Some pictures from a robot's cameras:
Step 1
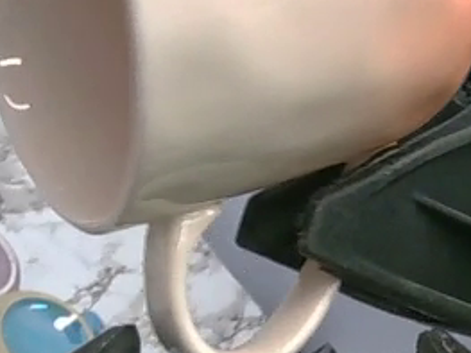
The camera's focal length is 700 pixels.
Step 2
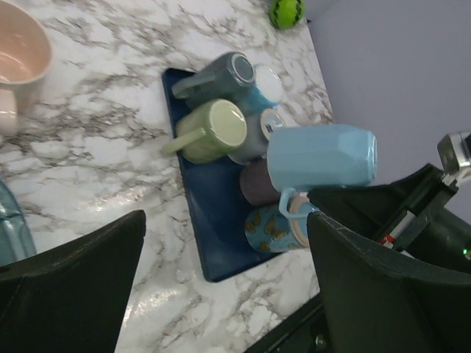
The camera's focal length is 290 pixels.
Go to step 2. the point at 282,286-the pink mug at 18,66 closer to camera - the pink mug at 18,66
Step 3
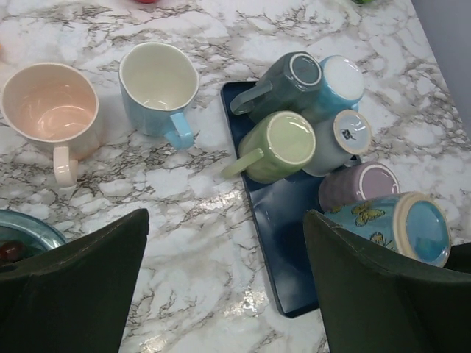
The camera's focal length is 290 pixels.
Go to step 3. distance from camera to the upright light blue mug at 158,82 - 363 millimetres
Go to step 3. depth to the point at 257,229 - 416 millimetres
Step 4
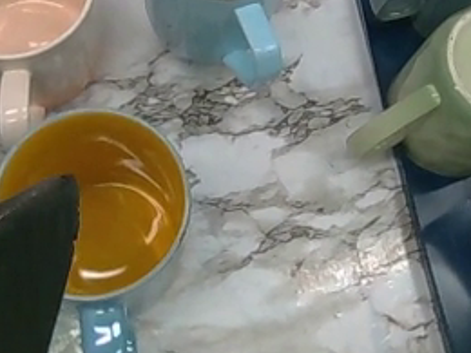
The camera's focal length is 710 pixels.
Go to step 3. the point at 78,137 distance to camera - 292 millimetres
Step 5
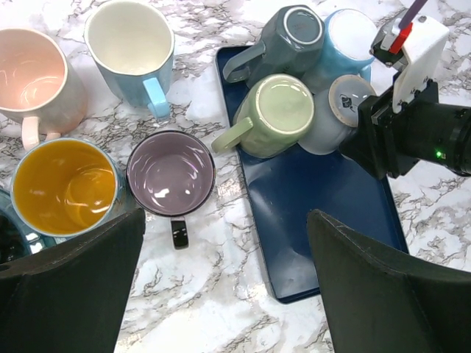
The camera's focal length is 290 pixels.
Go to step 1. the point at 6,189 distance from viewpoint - 706 millimetres
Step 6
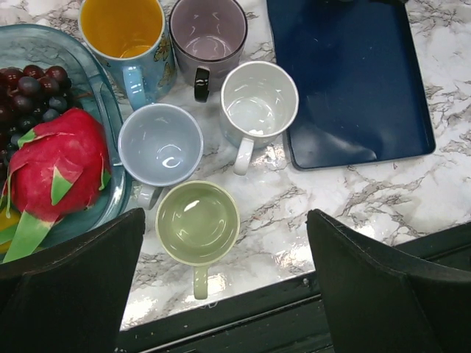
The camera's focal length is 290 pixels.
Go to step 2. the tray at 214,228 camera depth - 481 millimetres
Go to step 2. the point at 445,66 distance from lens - 675 millimetres
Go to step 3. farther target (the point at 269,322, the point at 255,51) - the point at 255,51
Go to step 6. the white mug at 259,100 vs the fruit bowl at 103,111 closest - the fruit bowl
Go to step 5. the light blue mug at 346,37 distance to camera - 360 millimetres
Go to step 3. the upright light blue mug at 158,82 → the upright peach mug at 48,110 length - 142 millimetres
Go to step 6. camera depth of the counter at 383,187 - 416 millimetres
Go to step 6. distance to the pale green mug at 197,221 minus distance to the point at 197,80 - 57 millimetres
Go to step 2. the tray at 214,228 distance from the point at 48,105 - 291 millimetres
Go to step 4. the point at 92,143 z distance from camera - 349 millimetres
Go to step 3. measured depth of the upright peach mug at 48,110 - 357 millimetres
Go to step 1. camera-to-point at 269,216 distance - 162 millimetres
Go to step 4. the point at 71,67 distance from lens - 397 millimetres
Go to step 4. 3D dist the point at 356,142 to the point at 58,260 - 296 millimetres
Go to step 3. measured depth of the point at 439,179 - 572 millimetres
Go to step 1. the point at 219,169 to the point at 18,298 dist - 394 millimetres
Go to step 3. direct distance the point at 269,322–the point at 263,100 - 313 millimetres
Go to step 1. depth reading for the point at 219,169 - 122 millimetres
